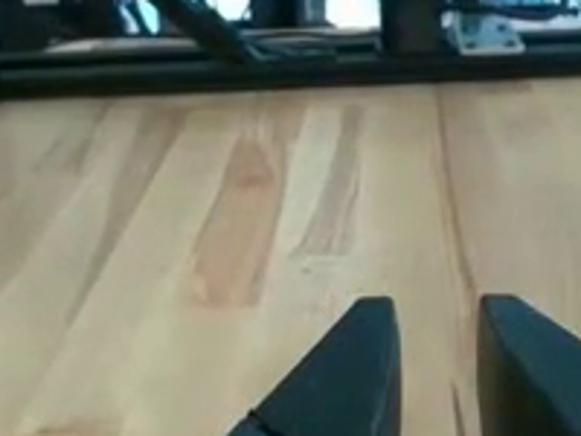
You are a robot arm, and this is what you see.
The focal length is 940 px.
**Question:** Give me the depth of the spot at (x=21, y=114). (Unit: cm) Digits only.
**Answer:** 74.8

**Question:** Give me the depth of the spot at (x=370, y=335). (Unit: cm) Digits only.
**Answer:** 9.5

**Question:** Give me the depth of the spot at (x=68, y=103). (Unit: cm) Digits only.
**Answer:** 76.2

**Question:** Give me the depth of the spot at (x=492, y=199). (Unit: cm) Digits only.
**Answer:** 54.1

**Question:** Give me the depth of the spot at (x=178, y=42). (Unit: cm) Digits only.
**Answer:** 78.5

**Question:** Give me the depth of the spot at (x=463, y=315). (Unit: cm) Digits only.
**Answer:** 43.4

